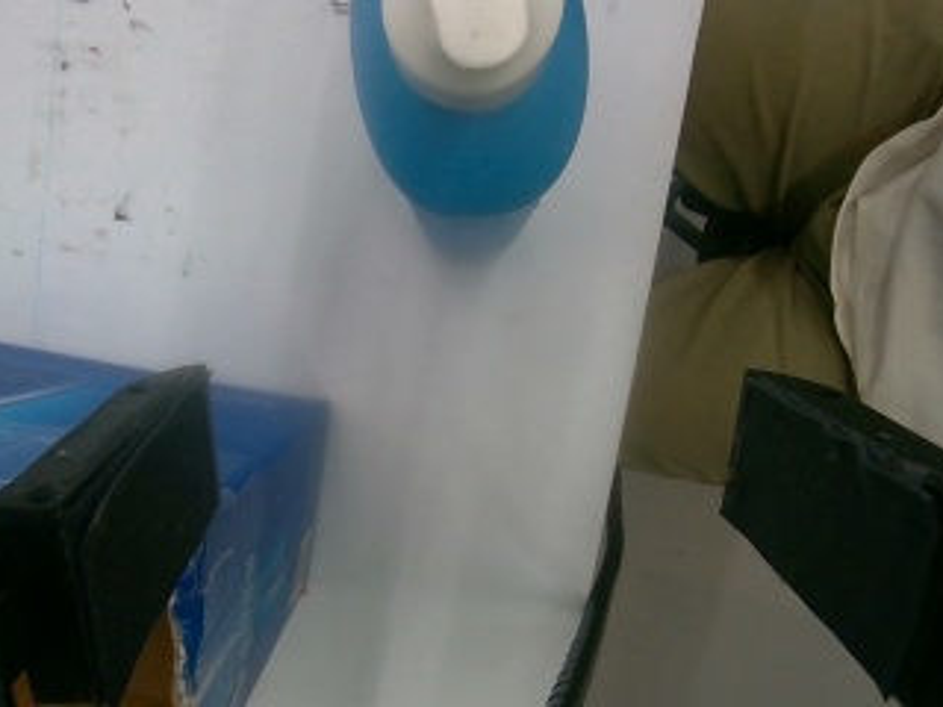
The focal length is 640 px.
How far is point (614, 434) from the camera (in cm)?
30.9
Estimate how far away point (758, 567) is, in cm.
92.9
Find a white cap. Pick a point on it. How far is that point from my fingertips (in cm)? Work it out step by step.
Where the fingertips would meet: at (462, 396), depth ~ 11.4 cm
White cap: at (470, 45), depth ~ 10.6 cm
Forward = object depth - fingertip depth = 10.6 - 11.4 = -0.8 cm
Right of the fingertips ~ 0.1 cm
Down from the fingertips ~ -5.9 cm
Total distance = sqrt(forward**2 + right**2 + down**2) = sqrt((-0.8)**2 + 0.1**2 + (-5.9)**2) = 6.0 cm
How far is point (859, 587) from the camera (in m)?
0.072
